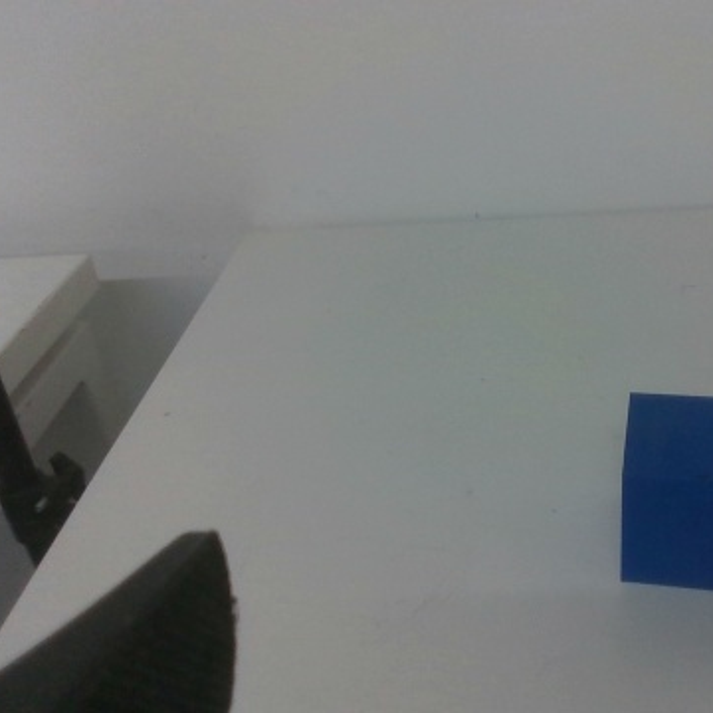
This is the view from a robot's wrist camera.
A vertical line starts at the photo's centre and slides sideways. To reach a side edge without ever crossing the blue cube at (700, 462), which way should it slide, right or left?
Answer:
left
Should a centred tool travel towards or away from the right side of the frame to grab the blue cube at (700, 462)?
Answer:
towards
